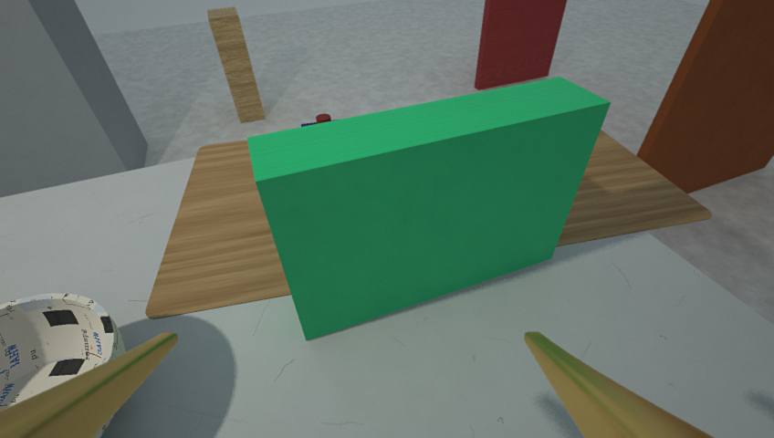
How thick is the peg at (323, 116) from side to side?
0.6 inches
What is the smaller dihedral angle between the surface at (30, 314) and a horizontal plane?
83 deg
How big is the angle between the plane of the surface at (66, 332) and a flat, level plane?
64 deg
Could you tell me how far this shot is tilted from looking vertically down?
49 deg
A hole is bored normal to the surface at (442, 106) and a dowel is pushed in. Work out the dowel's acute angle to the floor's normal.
0 deg
